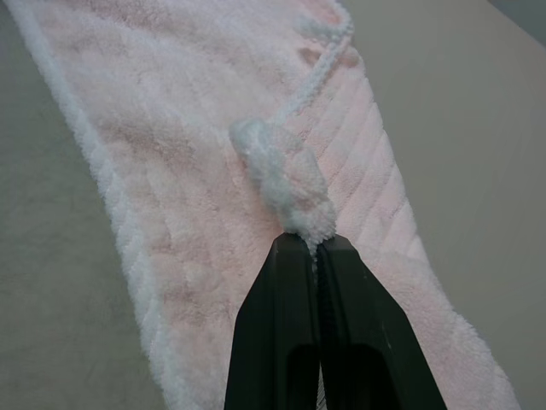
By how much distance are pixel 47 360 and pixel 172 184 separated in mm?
68

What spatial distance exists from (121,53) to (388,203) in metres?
0.144

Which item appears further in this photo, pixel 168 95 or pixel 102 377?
pixel 168 95

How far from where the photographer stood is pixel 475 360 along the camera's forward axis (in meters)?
0.105

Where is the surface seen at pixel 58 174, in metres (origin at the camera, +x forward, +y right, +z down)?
(0.134, -0.084, -0.012)

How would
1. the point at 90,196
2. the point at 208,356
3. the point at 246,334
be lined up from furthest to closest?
the point at 90,196
the point at 208,356
the point at 246,334

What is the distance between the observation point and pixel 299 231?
8.5cm

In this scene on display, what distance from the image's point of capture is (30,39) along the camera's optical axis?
0.519 feet

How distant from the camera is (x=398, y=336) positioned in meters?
0.062

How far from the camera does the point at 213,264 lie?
0.104 meters

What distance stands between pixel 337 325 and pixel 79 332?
9.1 cm

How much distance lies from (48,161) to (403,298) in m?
0.145

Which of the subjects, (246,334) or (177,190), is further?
(177,190)

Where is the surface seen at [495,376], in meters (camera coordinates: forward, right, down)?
(0.105, 0.071, 0.054)

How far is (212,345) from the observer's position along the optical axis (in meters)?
0.094

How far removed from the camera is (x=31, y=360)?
104 millimetres

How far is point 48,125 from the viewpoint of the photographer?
0.143 meters

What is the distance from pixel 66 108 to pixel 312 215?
12.3cm

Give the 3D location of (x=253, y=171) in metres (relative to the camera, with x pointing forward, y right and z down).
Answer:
(0.098, -0.004, -0.010)

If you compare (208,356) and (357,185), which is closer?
(208,356)

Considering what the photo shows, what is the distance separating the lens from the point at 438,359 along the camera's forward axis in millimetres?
101

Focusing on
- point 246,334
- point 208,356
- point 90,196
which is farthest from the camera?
point 90,196

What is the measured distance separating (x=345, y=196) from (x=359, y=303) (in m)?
0.072
